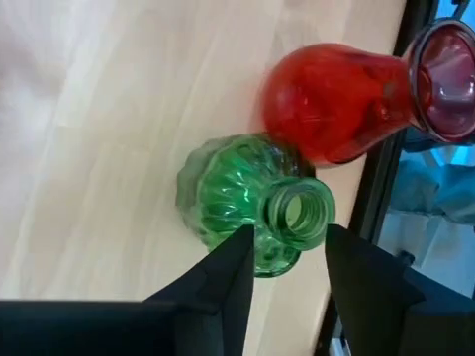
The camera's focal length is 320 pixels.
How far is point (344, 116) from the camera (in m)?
0.162
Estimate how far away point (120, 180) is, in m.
0.163
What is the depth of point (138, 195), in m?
0.168
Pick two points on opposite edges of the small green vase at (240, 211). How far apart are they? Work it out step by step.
Physical size ≈ 6.2 cm
Edges: (205, 244), (299, 158)
Size in the image = sqrt((299 - 205)^2 + (244 - 158)^2) = 127 px
